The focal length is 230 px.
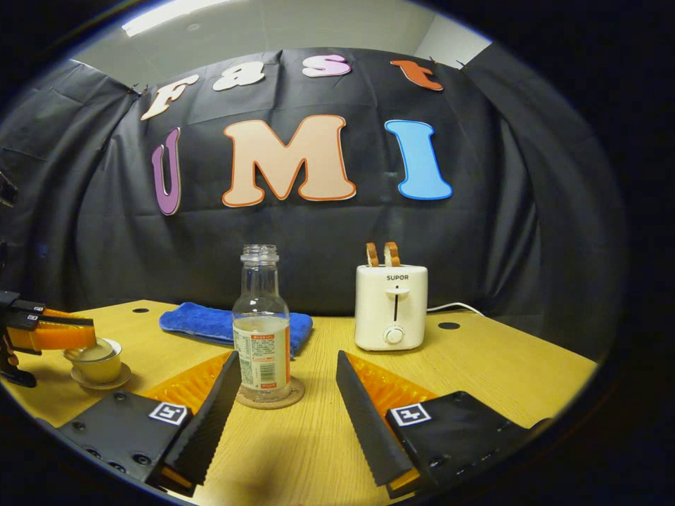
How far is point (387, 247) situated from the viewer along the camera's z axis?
48.0 centimetres

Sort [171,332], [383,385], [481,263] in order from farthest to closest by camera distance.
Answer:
[481,263], [171,332], [383,385]

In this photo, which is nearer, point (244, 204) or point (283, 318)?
point (283, 318)

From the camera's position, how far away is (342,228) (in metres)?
0.596

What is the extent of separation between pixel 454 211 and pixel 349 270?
14.24 inches

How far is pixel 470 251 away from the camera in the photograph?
572 millimetres

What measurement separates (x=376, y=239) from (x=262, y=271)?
0.424 meters

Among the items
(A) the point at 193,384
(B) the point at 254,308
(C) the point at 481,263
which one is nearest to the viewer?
(A) the point at 193,384

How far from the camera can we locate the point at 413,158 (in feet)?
1.884

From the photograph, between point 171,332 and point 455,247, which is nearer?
point 171,332

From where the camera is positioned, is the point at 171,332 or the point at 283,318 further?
the point at 171,332

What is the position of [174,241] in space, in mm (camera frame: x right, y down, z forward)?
(-549, -50, 615)

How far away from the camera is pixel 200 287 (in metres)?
0.625

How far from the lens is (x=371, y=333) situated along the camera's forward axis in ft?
1.199

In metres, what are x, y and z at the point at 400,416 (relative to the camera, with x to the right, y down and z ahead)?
(0.029, 0.071, 0.063)

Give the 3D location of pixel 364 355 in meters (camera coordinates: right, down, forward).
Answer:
(0.055, 0.203, 0.360)

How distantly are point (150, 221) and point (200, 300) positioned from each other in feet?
1.333

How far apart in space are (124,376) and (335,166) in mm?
687

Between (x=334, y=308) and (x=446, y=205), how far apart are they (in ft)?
1.501

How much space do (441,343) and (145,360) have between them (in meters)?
0.544

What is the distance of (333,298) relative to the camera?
61.2 cm

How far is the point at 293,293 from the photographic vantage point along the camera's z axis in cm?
61.6

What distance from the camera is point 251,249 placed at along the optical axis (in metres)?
0.216
